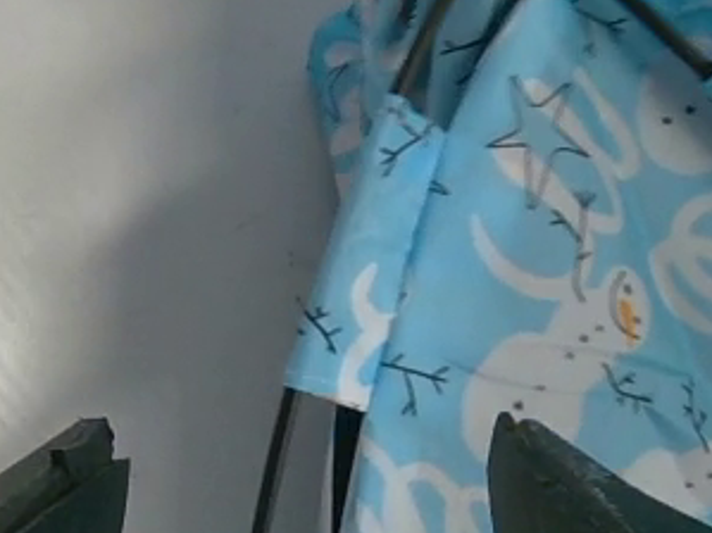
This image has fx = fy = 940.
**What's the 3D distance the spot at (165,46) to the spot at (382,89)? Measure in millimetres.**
around 98 mm

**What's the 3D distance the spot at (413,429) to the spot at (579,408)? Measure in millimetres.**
around 47 mm

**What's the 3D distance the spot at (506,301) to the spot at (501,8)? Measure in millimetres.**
around 67 mm

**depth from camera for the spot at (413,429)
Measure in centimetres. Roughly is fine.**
around 20 cm

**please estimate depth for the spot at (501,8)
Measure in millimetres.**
around 220 mm

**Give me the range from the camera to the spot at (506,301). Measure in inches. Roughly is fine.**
around 8 in

